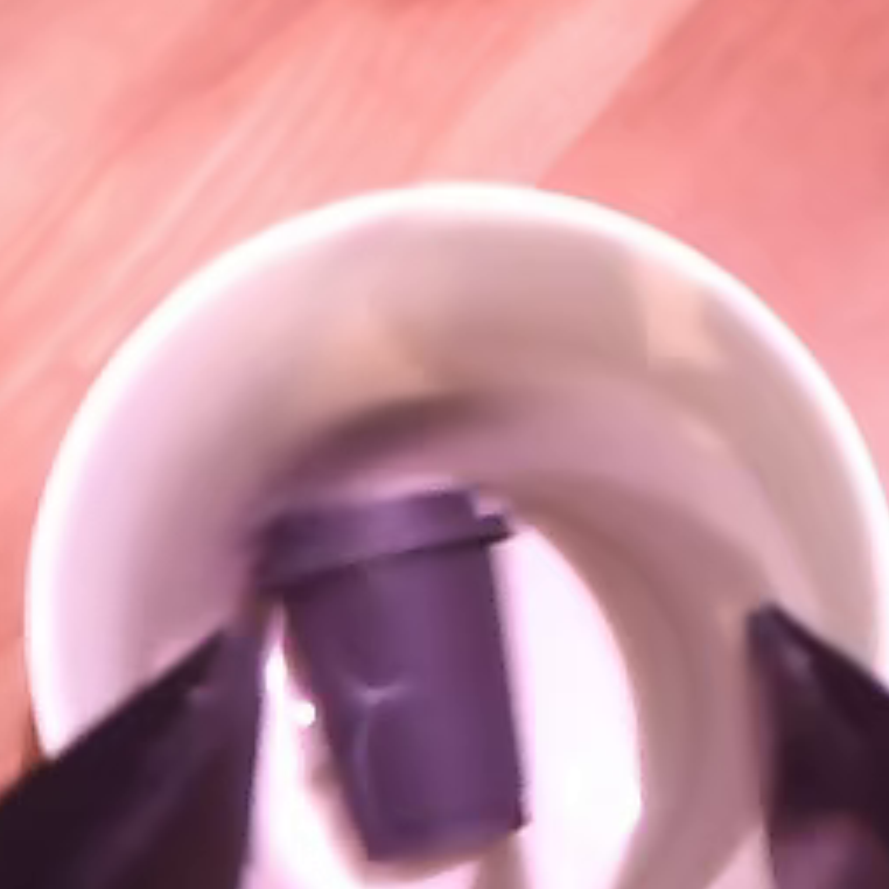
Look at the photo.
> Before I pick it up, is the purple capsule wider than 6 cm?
no
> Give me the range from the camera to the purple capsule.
20.2 cm
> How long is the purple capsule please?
4.6 cm
